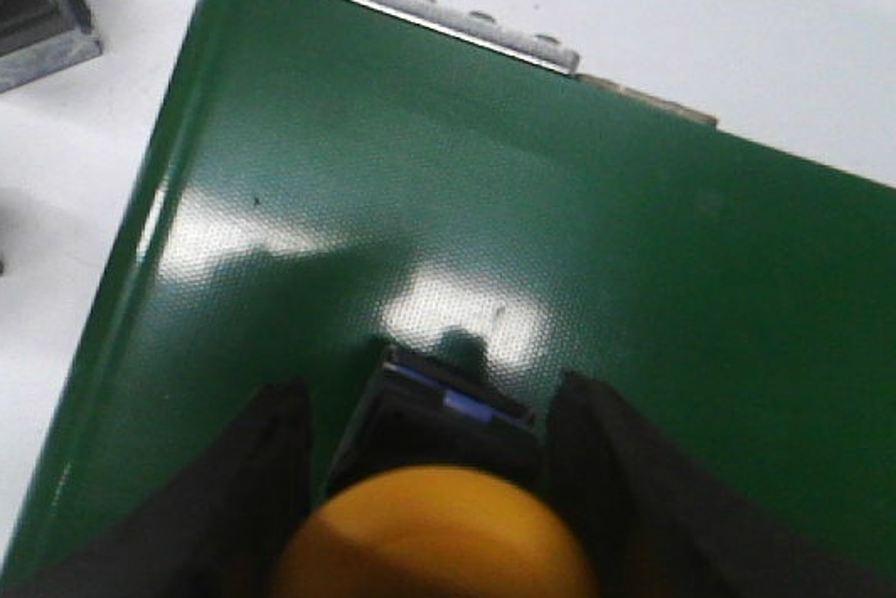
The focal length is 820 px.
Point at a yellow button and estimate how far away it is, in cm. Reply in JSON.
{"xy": [433, 571], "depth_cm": 9.7}
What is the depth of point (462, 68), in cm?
17.0
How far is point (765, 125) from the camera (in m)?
0.250
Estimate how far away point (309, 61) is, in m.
0.166
